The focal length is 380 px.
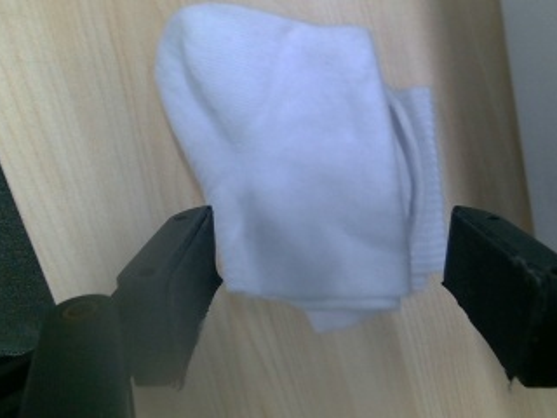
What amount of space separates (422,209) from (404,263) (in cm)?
3.1

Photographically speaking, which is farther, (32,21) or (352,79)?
(32,21)

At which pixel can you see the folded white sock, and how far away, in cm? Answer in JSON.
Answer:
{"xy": [295, 164], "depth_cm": 12.7}

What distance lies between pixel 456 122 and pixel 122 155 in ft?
0.46

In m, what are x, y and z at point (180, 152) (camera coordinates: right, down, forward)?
(-0.040, -0.023, 0.158)

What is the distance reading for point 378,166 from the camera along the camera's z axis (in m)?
0.12

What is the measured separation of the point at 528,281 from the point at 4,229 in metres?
0.25

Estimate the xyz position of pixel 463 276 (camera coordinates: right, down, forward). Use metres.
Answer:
(0.046, 0.017, 0.091)

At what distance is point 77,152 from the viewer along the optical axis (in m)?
0.16

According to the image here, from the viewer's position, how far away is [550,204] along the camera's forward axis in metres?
0.15

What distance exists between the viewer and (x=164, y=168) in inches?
6.26

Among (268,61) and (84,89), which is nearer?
(268,61)

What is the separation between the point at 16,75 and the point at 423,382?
0.22 m

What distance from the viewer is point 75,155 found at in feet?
0.52

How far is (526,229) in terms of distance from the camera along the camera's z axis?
0.16 m

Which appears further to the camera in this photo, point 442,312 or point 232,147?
point 442,312

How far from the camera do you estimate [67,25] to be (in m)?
0.15

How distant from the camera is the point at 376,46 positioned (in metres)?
0.15
